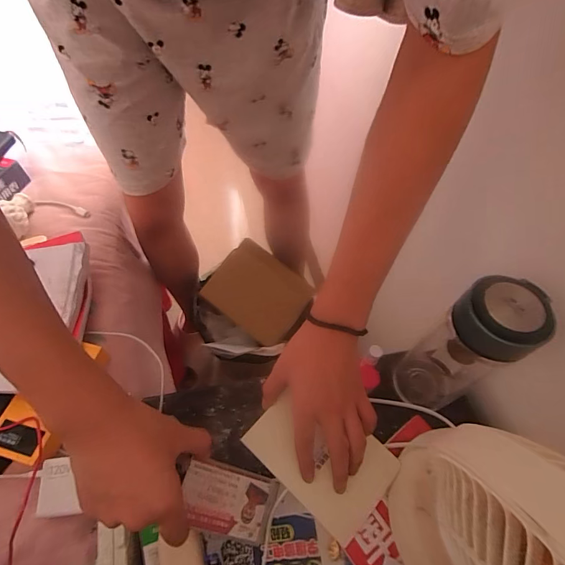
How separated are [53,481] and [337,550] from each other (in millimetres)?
304

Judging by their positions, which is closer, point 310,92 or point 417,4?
point 417,4

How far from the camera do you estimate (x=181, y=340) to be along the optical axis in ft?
3.003

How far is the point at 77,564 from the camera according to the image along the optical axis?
34.2 centimetres

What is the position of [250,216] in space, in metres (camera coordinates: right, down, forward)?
(-0.200, -0.390, 2.169)

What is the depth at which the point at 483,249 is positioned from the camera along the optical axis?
0.450 m

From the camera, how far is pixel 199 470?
322mm

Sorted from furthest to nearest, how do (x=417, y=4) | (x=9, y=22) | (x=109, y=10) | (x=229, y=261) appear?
(x=9, y=22) → (x=229, y=261) → (x=109, y=10) → (x=417, y=4)

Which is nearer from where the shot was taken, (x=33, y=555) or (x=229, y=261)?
(x=33, y=555)

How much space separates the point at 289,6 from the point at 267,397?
439 millimetres

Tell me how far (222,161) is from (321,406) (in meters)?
1.614

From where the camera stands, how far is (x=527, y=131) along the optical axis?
16.34 inches

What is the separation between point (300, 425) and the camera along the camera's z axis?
1.130 ft

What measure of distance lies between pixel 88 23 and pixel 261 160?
27.3 cm

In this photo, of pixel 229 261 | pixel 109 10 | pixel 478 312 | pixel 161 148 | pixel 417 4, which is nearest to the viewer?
pixel 417 4

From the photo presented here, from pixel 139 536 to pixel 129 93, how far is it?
0.503 m

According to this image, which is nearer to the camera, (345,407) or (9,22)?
(345,407)

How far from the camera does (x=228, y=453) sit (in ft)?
1.354

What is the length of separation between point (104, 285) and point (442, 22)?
48.4 cm

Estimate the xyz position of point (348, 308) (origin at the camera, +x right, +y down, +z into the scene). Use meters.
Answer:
(0.059, 0.025, 0.337)

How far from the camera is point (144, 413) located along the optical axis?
270 mm

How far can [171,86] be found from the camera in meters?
0.495

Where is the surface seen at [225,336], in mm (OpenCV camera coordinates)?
(-124, 117, 760)
